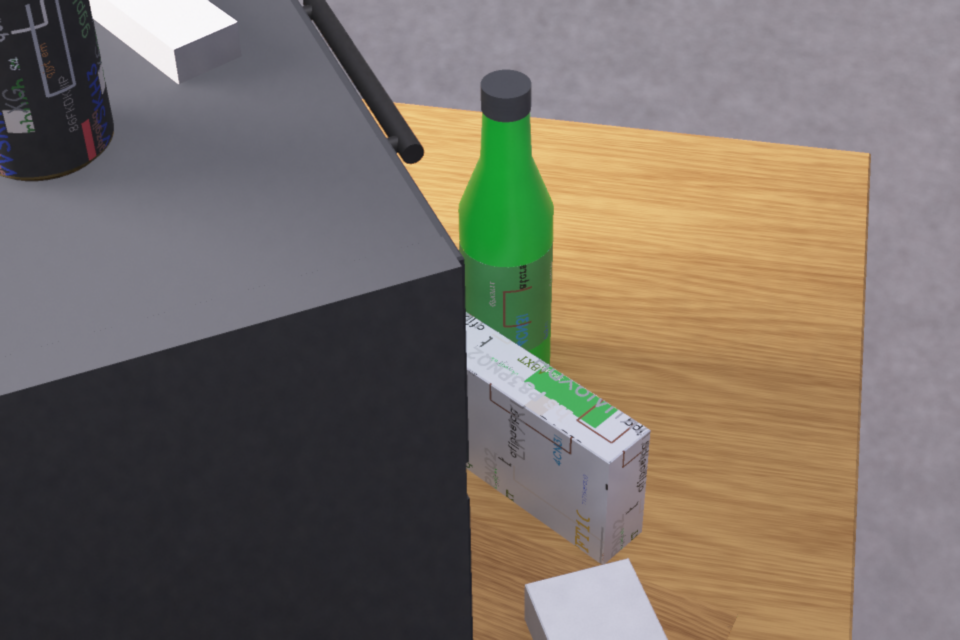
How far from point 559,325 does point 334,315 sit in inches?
23.82

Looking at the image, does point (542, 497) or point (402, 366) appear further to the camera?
point (542, 497)

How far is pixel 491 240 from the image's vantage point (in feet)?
3.303

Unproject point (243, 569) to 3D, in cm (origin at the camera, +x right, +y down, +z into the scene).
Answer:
(-8.9, 9.4, 61.7)

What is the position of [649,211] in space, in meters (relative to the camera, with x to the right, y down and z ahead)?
(0.128, -0.082, 1.243)

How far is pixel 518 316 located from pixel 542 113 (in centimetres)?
147.2

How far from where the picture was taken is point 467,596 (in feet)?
2.243

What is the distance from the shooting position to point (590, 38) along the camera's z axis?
8.653 ft

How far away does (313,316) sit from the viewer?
0.550 m

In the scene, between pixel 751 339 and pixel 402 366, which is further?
pixel 751 339

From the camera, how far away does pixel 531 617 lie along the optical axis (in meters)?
0.939

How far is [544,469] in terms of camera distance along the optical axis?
98.1cm

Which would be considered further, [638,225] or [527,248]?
[638,225]

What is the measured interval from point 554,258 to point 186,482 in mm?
655

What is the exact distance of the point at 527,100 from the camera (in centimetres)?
96.1

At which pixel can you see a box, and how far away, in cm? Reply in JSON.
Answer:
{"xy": [554, 445], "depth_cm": 95.9}

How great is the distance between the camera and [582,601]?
3.044ft

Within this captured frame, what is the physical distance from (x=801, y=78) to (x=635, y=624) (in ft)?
5.803
